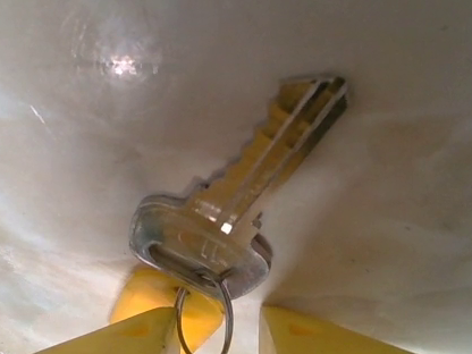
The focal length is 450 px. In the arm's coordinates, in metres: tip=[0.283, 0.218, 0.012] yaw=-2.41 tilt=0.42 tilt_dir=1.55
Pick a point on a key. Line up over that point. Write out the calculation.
Key: at (245, 183)
Where the gripper would land: (221, 323)
Gap right in the picture ≈ 0.003 m
Gap up in the picture ≈ 0.042 m
Picture right, in the arm's axes = (cos(yaw), sin(yaw)) = (cos(-2.41), sin(-2.41)) = (-0.744, -0.668)
Picture up, in the arm's axes = (-sin(yaw), cos(yaw)) = (0.668, -0.744)
Move = gap right · picture right + gap up · picture up = 0.003 · (-0.744, -0.668) + 0.042 · (0.668, -0.744) = (0.026, -0.033) m
Goal = tip + move = (0.283, 0.218) + (0.026, -0.033) = (0.309, 0.185) m
Distance to move = √(0.026² + (-0.033)²) = 0.042 m
Lined up already (within 0.02 m)? 0.042 ≥ 0.02, so no
